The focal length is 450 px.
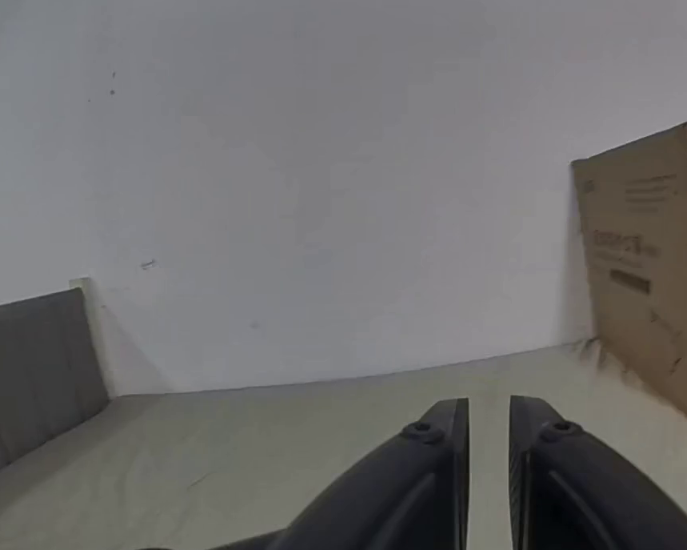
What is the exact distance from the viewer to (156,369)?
4.604ft

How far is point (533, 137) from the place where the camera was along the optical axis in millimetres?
1092

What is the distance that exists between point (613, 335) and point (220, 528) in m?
0.944

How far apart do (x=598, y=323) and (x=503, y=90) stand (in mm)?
689

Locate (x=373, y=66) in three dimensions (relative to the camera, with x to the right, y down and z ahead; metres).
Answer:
(0.061, -0.563, 1.153)

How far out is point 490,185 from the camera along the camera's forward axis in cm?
113.3

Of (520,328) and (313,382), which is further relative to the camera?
(313,382)

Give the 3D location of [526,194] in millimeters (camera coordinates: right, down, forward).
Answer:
(480, -212, 1116)

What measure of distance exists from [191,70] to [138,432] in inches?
39.27

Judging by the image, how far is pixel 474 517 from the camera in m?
0.544

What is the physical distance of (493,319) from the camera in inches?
46.34

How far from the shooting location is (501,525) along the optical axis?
512 mm

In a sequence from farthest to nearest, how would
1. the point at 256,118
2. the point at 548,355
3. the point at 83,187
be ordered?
the point at 83,187 → the point at 256,118 → the point at 548,355

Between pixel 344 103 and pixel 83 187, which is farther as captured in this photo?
pixel 83 187

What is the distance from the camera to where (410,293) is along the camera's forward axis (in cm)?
121.1

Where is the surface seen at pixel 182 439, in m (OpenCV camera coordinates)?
(-0.390, 0.379, 1.005)

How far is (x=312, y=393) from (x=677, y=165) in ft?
3.258

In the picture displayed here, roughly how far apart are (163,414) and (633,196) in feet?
4.185

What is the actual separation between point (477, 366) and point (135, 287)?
105.0cm

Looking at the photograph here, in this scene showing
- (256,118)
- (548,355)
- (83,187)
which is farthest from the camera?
(83,187)

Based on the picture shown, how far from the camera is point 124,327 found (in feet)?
4.626

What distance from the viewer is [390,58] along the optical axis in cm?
114.0

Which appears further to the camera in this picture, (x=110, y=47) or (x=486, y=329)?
(x=110, y=47)
